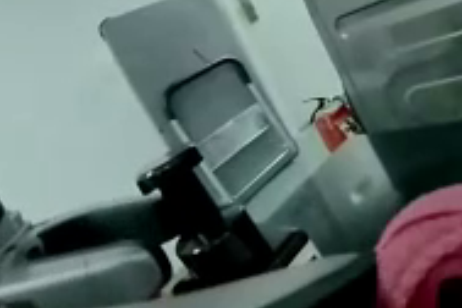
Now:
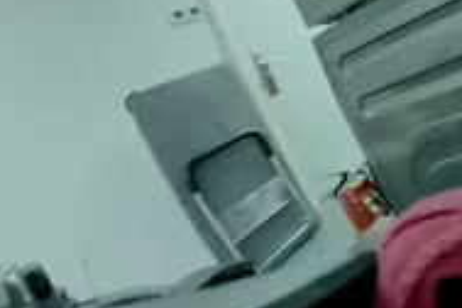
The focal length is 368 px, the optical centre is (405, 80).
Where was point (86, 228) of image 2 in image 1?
[64, 159]
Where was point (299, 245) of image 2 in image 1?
[278, 172]
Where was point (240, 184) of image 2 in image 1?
[218, 111]
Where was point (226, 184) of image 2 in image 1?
[203, 111]
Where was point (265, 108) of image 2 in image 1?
[243, 35]
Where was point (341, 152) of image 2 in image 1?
[316, 75]
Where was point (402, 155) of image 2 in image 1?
[378, 81]
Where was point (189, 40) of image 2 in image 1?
out of view
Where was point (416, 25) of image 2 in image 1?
out of view
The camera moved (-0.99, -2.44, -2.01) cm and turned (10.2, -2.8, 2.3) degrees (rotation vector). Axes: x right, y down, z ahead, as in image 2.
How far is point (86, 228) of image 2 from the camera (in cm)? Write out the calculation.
Match in image 1: (64, 159)
Lens distortion: too large to triangulate
Estimated depth ≈ 129.3 cm
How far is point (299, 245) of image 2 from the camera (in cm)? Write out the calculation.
Match in image 1: (278, 172)
Lens distortion: too large to triangulate
Estimated depth ≈ 187.6 cm
